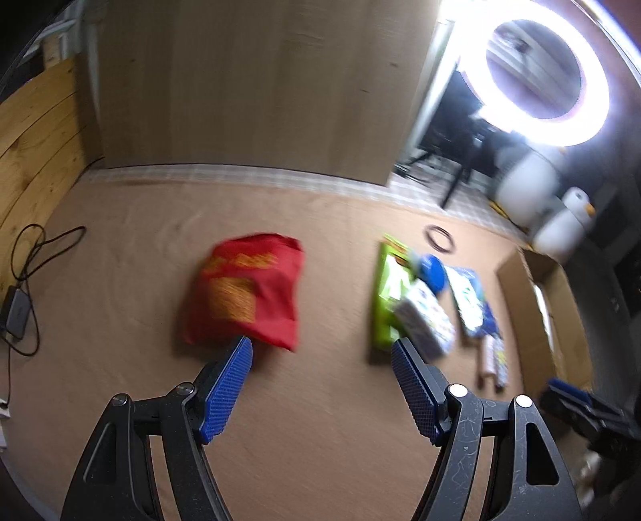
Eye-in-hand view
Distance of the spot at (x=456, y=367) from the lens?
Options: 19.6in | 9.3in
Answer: 9.3in
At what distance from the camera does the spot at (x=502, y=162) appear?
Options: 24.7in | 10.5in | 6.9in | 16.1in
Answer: 16.1in
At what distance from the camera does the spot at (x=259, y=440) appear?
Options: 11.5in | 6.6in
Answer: 6.6in
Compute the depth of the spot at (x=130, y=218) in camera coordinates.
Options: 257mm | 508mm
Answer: 257mm
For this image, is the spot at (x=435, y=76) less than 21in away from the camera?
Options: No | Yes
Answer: Yes
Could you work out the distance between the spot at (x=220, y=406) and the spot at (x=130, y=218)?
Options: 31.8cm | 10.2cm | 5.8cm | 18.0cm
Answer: 31.8cm
